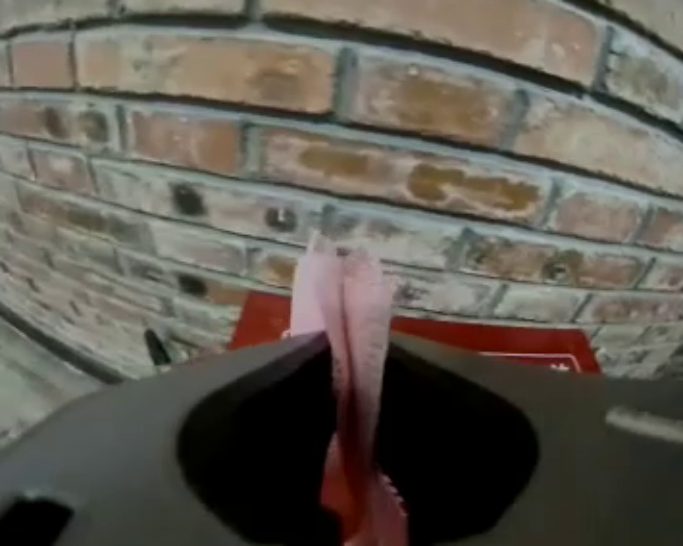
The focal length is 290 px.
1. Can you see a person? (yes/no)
no
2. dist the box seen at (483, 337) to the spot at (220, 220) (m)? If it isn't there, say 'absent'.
About 0.270 m apart.
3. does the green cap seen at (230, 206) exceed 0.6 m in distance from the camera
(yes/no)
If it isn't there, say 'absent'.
absent
